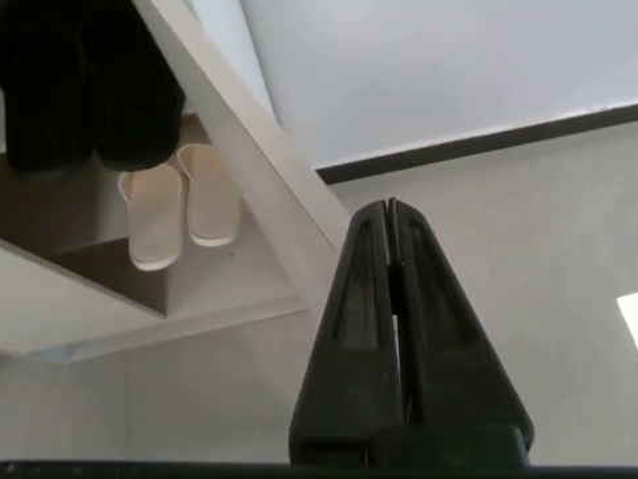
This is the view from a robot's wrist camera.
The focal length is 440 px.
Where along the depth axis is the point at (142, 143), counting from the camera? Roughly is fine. 0.42 m
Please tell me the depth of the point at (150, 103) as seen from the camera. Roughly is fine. 0.43 m
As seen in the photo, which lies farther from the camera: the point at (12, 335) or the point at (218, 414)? the point at (218, 414)
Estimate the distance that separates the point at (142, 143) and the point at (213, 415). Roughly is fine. 0.64 m
